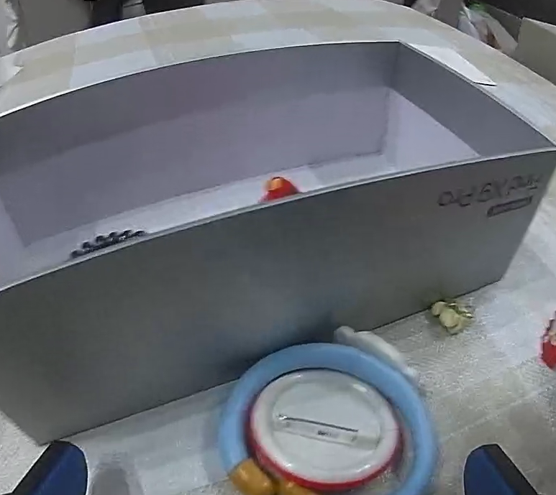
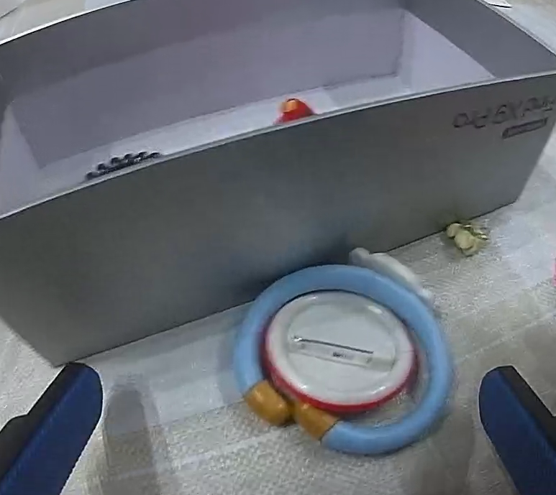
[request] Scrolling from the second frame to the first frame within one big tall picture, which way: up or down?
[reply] up
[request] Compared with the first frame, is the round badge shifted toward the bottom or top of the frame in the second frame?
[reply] top
